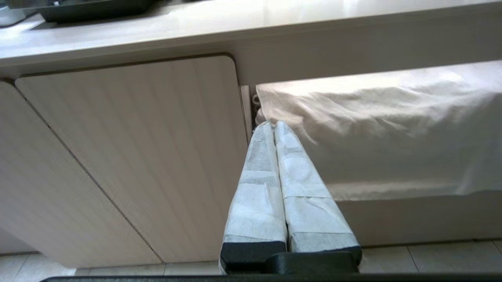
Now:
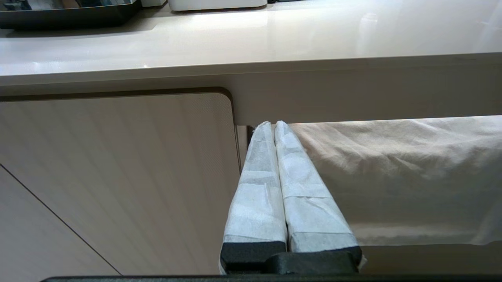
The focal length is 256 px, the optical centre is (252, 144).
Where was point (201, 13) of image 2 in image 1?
[207, 0]
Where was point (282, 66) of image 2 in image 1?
[273, 31]
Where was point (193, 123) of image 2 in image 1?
[205, 84]
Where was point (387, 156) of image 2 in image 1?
[375, 119]
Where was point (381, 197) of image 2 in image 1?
[372, 157]
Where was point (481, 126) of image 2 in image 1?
[458, 87]
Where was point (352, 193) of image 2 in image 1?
[346, 154]
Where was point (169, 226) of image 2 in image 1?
[187, 186]
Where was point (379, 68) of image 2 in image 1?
[349, 28]
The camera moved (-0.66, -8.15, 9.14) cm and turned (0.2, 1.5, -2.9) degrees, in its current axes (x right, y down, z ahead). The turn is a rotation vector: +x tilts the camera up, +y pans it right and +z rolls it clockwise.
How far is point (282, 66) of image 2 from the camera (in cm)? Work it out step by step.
In image 1: (273, 31)
Lens distortion: small
With the camera's turn undone = (273, 31) rotated by (-0.2, -1.5, 2.9) degrees = (272, 33)
Disparity in y = 33 - 66 = -33 px
Pixels from centre = 33 - 144 = -111 px
Depth = (focal length * move down - pixels from centre * move ahead) / disparity = (256 * (-8.15) - (-111) * 9.14) / (-33) = (-2086.4 - (-1014.54)) / (-33) = -1071.86 / (-33) = 32.5 cm
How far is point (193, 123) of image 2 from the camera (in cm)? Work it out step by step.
In image 1: (205, 84)
Lens distortion: small
With the camera's turn undone = (205, 84) rotated by (-0.2, -1.5, 2.9) degrees = (201, 82)
Disparity in y = 82 - 123 = -41 px
Pixels from centre = 82 - 144 = -62 px
Depth = (focal length * move down - pixels from centre * move ahead) / disparity = (256 * (-8.15) - (-62) * 9.14) / (-41) = (-2086.4 - (-566.68)) / (-41) = -1519.72 / (-41) = 37.1 cm
